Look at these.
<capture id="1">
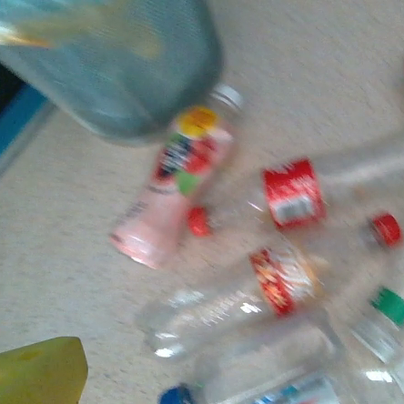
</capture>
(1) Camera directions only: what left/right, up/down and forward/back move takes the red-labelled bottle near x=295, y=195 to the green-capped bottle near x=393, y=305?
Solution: 7.1 centimetres right, 8.9 centimetres down, 3.5 centimetres back
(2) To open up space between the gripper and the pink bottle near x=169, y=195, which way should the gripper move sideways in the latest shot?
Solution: right
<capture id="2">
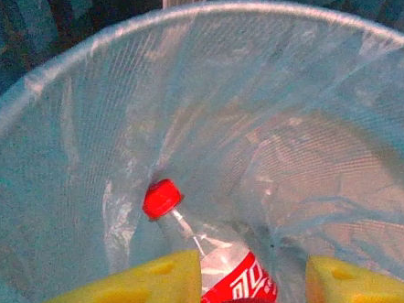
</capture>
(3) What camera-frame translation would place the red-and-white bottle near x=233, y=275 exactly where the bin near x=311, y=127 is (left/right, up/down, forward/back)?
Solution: 5.6 centimetres right, 11.0 centimetres up, 0.7 centimetres back
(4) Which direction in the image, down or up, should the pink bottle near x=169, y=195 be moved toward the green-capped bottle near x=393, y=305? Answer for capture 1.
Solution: down
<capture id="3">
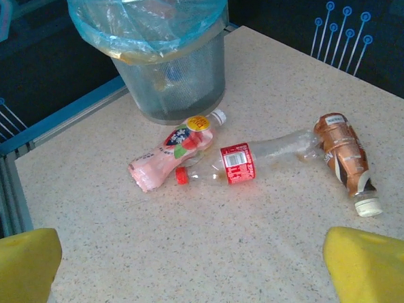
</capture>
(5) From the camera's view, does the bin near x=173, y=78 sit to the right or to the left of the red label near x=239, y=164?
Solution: left
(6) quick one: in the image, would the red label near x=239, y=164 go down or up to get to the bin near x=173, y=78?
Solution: up
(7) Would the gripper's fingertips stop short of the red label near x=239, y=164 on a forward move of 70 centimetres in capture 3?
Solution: no
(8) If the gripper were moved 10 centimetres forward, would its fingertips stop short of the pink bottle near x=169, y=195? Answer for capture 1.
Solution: yes
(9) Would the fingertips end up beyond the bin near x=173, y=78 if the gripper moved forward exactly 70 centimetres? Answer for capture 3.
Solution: yes
